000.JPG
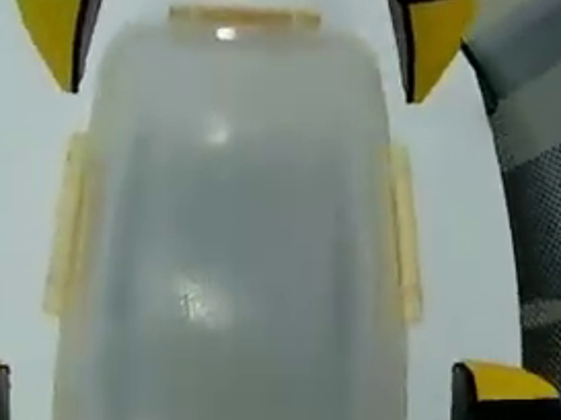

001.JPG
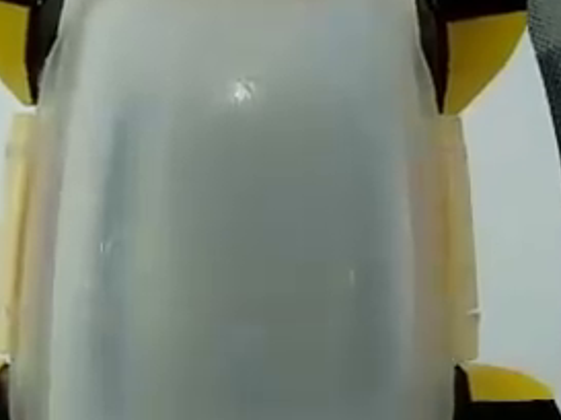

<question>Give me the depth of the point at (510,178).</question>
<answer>~7 inches</answer>
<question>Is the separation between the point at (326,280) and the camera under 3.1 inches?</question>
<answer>No</answer>
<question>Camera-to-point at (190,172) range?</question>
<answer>~6 inches</answer>
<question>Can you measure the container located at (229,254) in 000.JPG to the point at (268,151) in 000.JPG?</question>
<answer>~2 inches</answer>
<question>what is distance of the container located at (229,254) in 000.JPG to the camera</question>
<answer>~8 inches</answer>
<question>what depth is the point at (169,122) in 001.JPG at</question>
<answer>~6 inches</answer>
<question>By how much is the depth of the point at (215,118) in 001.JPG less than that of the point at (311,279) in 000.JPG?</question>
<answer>2 inches</answer>
